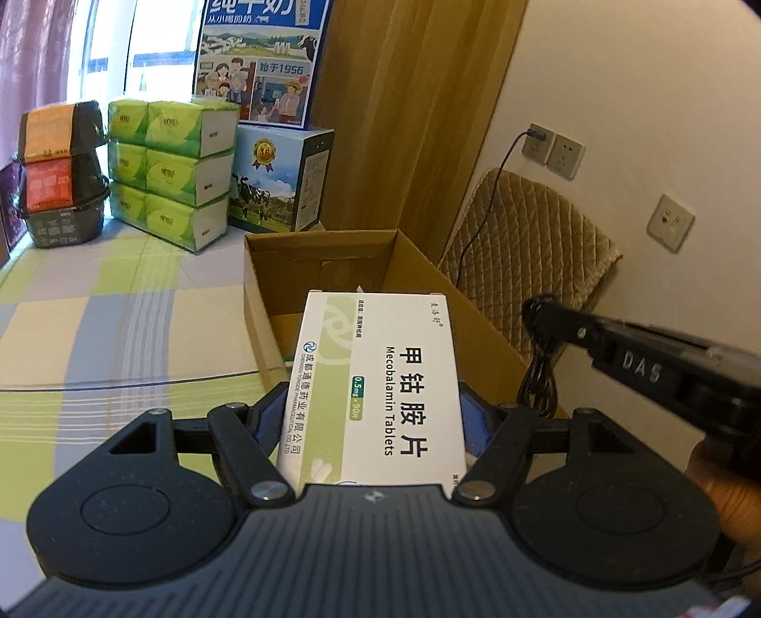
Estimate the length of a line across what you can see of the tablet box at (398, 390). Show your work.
Actual span: about 6.8 cm
Opposite edges: (290, 385), (458, 394)
Span in pixels = sqrt((458 - 290)^2 + (394 - 385)^2) = 168 px
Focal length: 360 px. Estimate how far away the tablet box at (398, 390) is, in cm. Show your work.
Depth = focal length * actual span / span in pixels = 360 * 6.8 / 168 = 14.6 cm
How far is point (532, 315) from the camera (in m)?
0.205
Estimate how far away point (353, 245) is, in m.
0.466
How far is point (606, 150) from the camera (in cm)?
59.0
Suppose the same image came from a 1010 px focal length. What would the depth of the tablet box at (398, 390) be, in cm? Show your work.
Depth = focal length * actual span / span in pixels = 1010 * 6.8 / 168 = 40.9 cm
